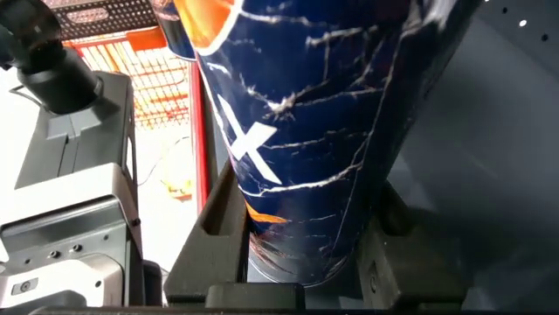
How far apart, point to point, are the surface at (78, 238) and the surface at (86, 99)? Roughly is fine.
~199 mm
Say the depth of the surface at (78, 238). Roughly is fine.
352 mm, roughly.
I need the depth offset of the surface at (86, 99) relative to the surface at (492, 87), please. Roughly is fine.
Around 158 mm deeper.
Let me know whether the surface at (117, 262) is farther from the camera than 600 mm. True or false?
false
